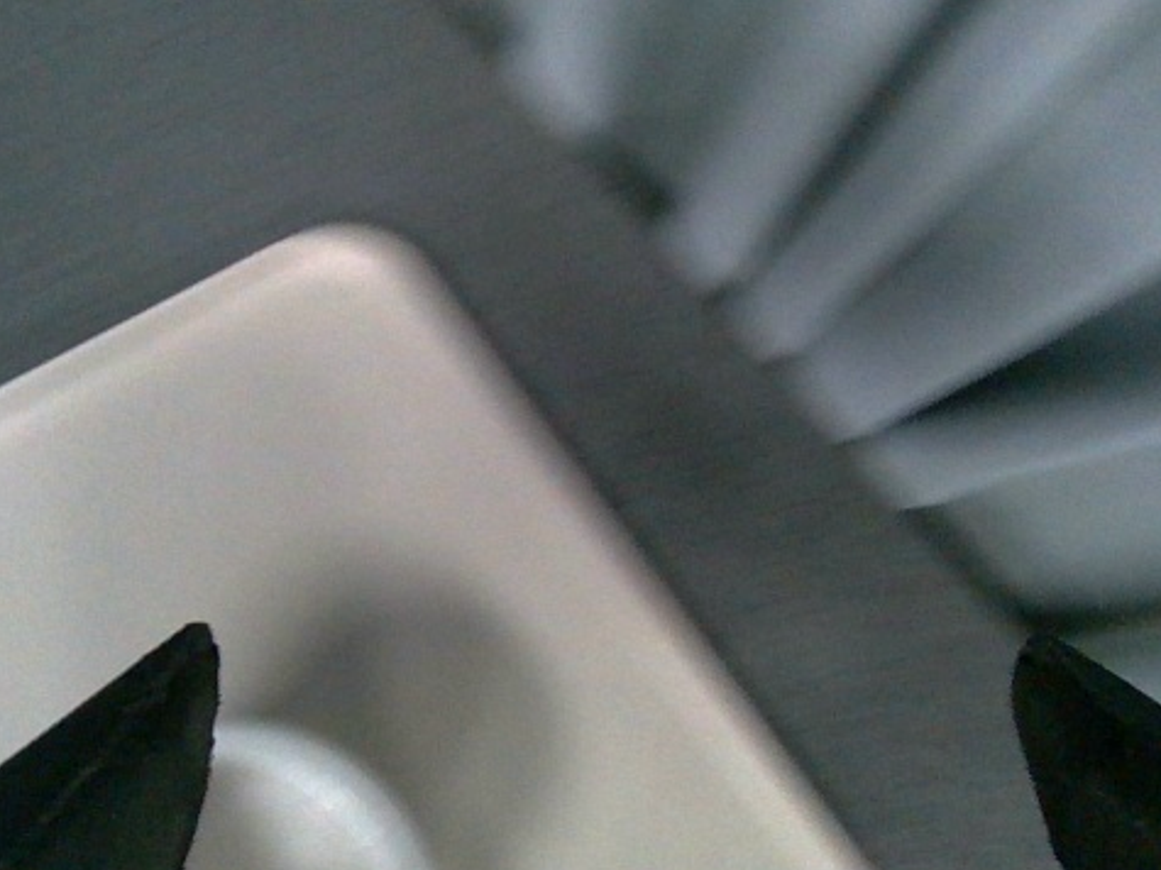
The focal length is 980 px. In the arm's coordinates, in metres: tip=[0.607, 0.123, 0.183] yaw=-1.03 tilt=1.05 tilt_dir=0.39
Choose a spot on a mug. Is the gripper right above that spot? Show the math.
Mug: pixel (331, 868)
Spot straight below the gripper: (381, 858)
Error right in the picture ≈ -0.013 m
Error up in the picture ≈ -0.003 m
Picture right, in the arm's axes = (cos(yaw), sin(yaw)) = (cos(-1.03), sin(-1.03)) = (0.515, -0.857)
Picture up, in the arm's axes = (-sin(yaw), cos(yaw)) = (0.857, 0.515)
Move = error right × picture right + error up × picture up = -0.013 × (0.515, -0.857) + (-0.003) × (0.857, 0.515) = (-0.009, 0.010) m
Target = tip + move = (0.607, 0.123) + (-0.009, 0.010) = (0.598, 0.133) m
Distance to move = √((-0.009)² + 0.010²) = 0.013 m
Lined up (within 0.02 m)? 0.013 < 0.02, so yes
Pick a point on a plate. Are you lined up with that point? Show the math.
Plate: pixel (243, 477)
Spot straight below the gripper: (381, 858)
Error right in the picture ≈ -0.053 m
Error up in the picture ≈ 0.109 m
Picture right, in the arm's axes = (cos(yaw), sin(yaw)) = (cos(-1.03), sin(-1.03)) = (0.515, -0.857)
Picture up, in the arm's axes = (-sin(yaw), cos(yaw)) = (0.857, 0.515)
Move = error right × picture right + error up × picture up = -0.053 × (0.515, -0.857) + 0.109 × (0.857, 0.515) = (0.066, 0.102) m
Target = tip + move = (0.607, 0.123) + (0.066, 0.102) = (0.673, 0.225) m
Distance to move = √(0.066² + 0.102²) = 0.121 m
Lined up (within 0.02 m)? 0.121 ≥ 0.02, so no
